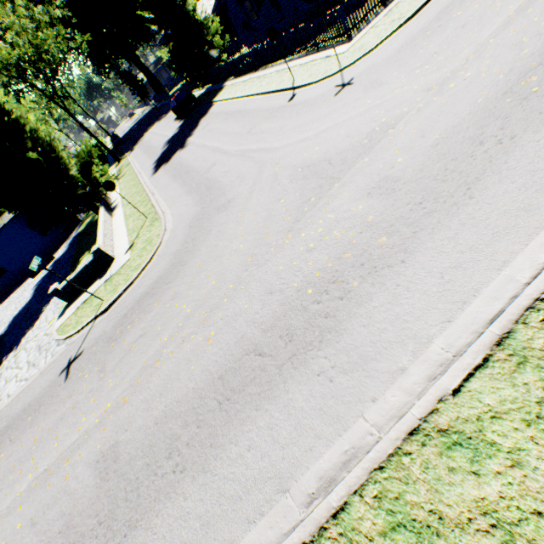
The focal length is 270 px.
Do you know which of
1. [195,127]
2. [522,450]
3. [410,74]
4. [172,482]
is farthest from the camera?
[195,127]

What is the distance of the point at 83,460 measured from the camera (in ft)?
19.2

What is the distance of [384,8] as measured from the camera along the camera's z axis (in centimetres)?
1274

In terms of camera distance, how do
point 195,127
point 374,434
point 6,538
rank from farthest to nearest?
point 195,127 > point 6,538 > point 374,434

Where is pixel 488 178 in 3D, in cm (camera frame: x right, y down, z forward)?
(364, -158, 457)

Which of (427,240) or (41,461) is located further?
(41,461)

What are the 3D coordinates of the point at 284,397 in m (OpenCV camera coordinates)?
(0.19, 1.96, 4.25)

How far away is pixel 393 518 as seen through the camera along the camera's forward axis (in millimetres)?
2746

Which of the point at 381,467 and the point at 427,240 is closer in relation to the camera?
the point at 381,467

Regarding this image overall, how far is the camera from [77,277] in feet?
39.6

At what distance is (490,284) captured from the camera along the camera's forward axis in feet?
11.9

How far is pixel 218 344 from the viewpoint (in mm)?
5699

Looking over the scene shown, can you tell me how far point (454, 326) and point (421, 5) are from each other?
13.4 metres

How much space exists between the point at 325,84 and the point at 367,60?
1690 millimetres

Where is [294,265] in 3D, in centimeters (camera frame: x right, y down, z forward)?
(49, -14, 587)

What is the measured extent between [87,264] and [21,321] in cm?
742

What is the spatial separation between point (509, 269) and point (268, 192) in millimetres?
6323

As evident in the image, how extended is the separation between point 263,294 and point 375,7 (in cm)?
1606

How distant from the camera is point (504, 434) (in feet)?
8.77

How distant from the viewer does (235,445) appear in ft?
13.8

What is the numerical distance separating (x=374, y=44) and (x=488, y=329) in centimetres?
1225

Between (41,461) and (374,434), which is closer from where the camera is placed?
(374,434)

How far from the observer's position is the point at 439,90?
6758 mm
